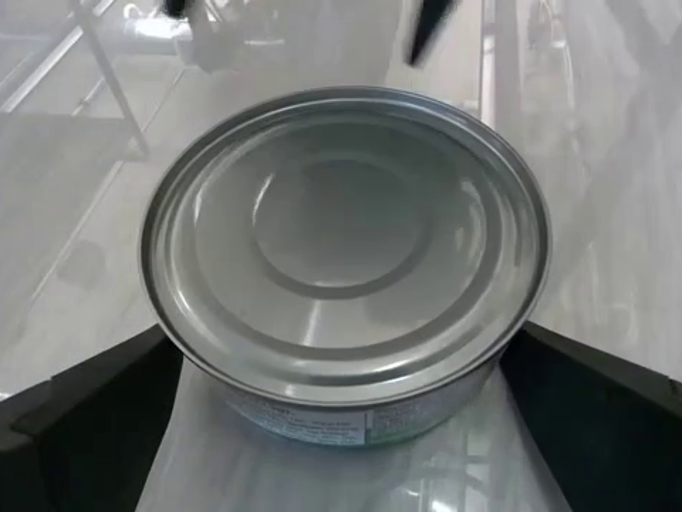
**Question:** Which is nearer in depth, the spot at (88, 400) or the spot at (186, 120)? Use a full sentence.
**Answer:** From the camera's viewpoint, the closer of the spot at (88, 400) and the spot at (186, 120) is the spot at (88, 400).

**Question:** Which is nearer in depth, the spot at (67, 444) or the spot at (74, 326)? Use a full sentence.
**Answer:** From the camera's viewpoint, the closer of the spot at (67, 444) and the spot at (74, 326) is the spot at (67, 444).

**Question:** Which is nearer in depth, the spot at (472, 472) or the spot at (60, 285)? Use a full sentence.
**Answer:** From the camera's viewpoint, the closer of the spot at (472, 472) and the spot at (60, 285) is the spot at (472, 472).

